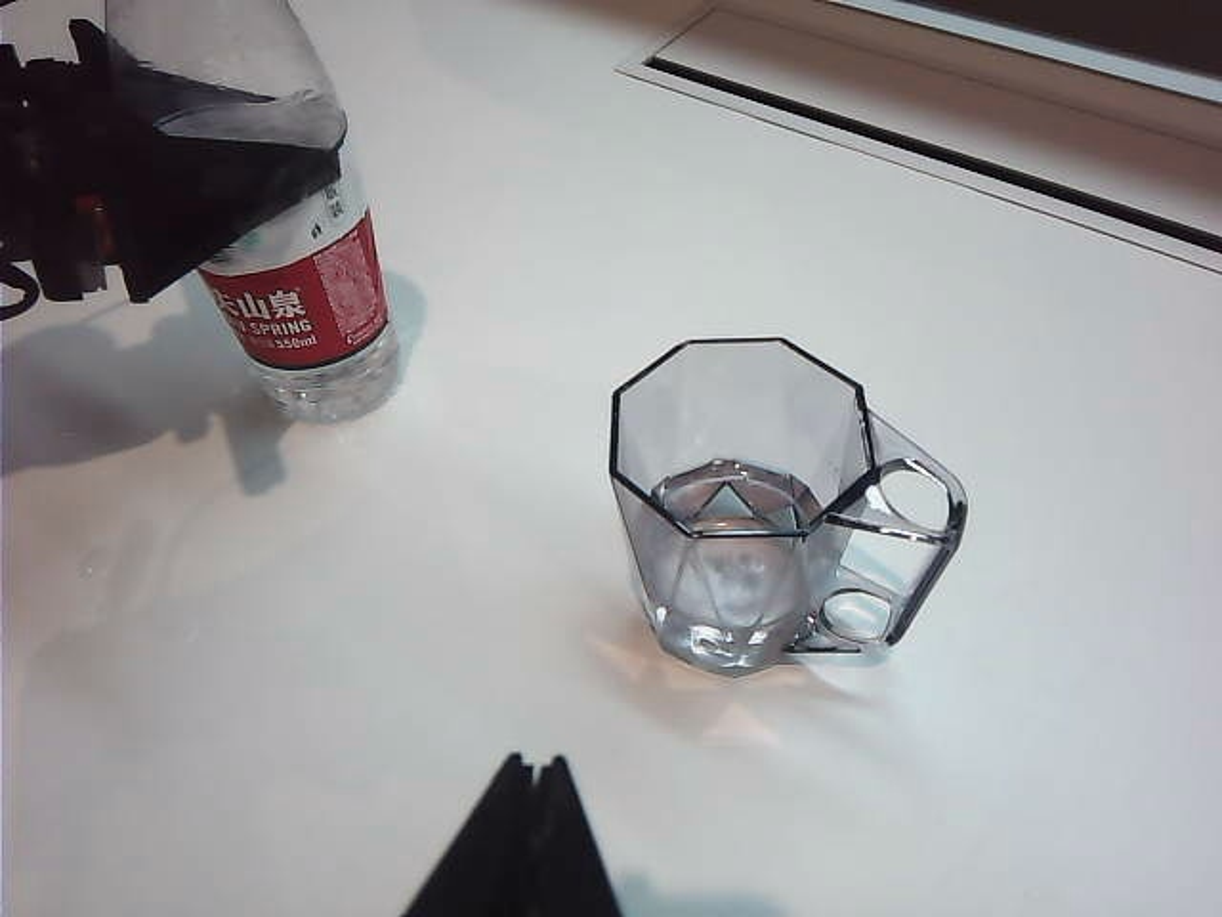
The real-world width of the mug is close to 0.09 meters.
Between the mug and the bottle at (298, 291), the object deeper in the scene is the bottle.
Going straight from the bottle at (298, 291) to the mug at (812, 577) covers 0.22 meters.
